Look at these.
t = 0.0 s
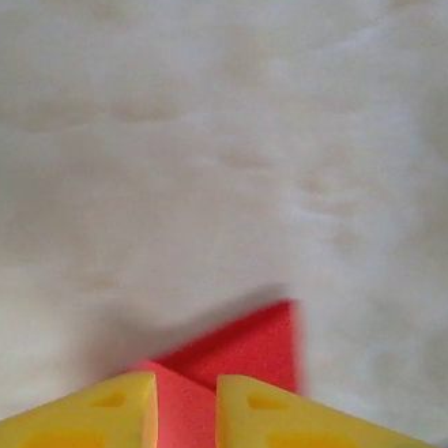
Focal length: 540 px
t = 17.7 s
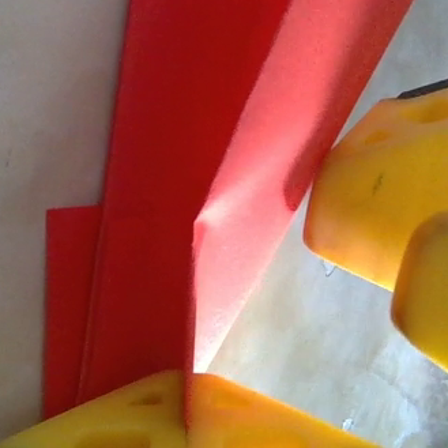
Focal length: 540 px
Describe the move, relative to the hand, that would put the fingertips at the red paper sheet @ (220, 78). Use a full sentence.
The displacement from the fingertips to the red paper sheet @ (220, 78) in the end-effector frame is 0.4 centimeters right, 5.5 centimeters up and 0.5 centimeters forward.
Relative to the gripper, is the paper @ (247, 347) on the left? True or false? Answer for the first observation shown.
false
